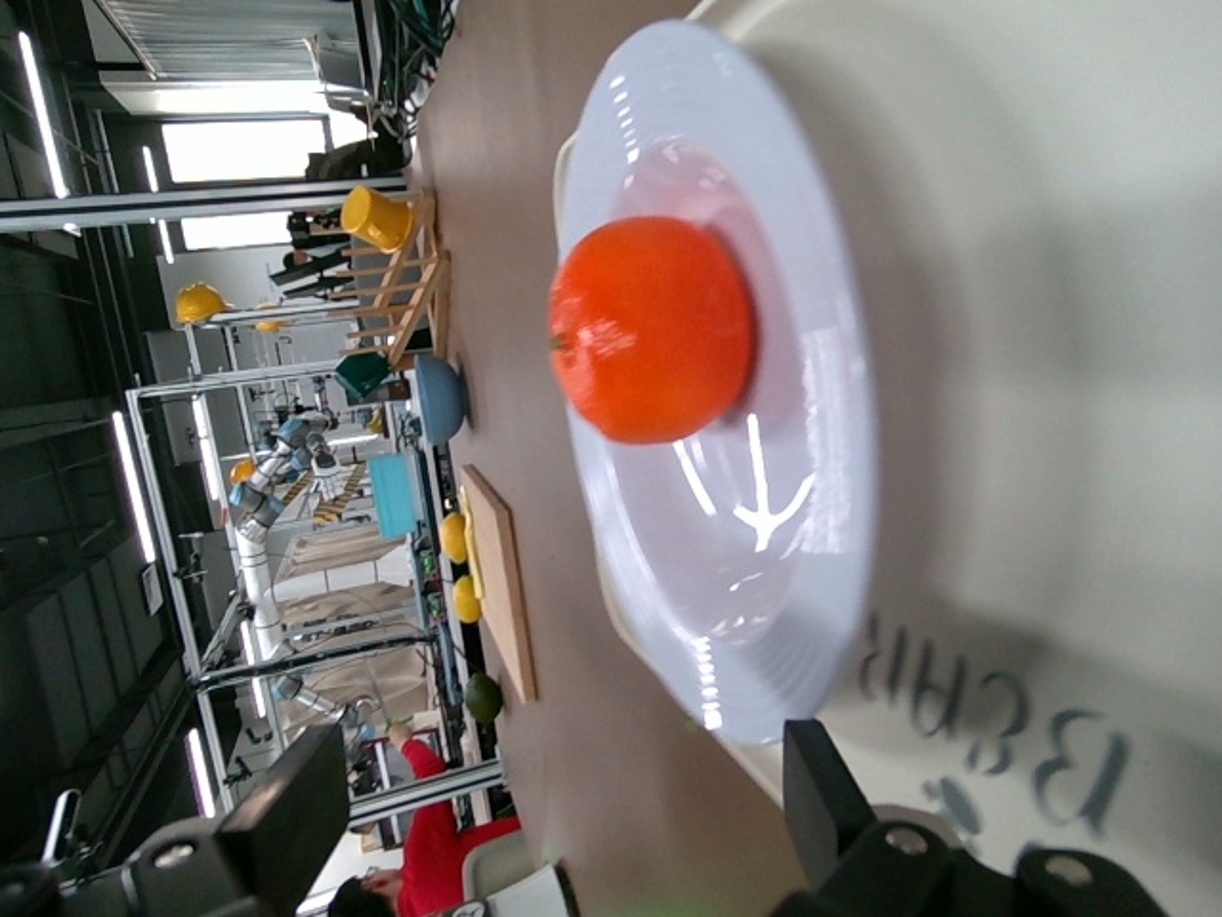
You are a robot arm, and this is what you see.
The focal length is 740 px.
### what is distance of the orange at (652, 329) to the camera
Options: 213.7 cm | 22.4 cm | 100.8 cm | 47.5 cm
22.4 cm

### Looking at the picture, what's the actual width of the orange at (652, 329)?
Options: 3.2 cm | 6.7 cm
6.7 cm

